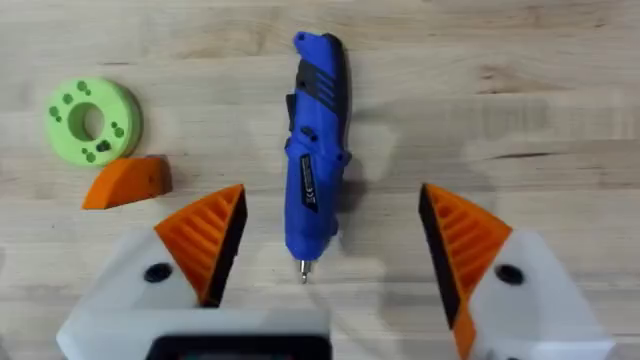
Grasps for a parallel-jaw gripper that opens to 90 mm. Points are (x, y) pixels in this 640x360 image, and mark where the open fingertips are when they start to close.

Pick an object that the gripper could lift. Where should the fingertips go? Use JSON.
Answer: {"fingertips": [[277, 147], [361, 148]]}

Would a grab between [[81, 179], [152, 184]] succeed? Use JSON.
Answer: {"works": true}

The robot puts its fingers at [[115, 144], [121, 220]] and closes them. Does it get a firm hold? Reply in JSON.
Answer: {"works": true}

